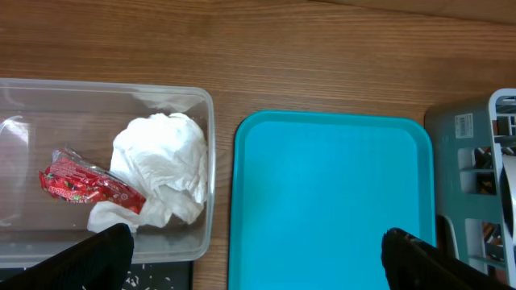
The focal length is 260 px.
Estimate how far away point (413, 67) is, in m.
0.443
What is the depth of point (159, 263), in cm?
34.7
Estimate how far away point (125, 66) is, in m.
0.379
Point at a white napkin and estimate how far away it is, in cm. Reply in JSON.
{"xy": [160, 149], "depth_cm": 34.6}
